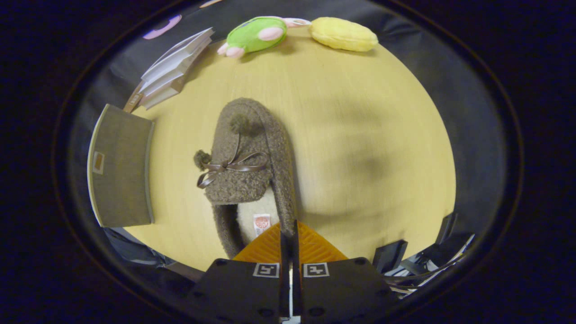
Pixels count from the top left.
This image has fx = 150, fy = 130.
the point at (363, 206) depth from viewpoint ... 17.1 cm
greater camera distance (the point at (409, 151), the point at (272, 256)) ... The point at (409, 151)
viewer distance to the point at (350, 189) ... 17.6 cm
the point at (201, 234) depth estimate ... 17.7 cm
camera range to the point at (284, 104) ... 20.5 cm
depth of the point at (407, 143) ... 17.5 cm
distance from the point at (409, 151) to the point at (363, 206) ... 12.3 cm
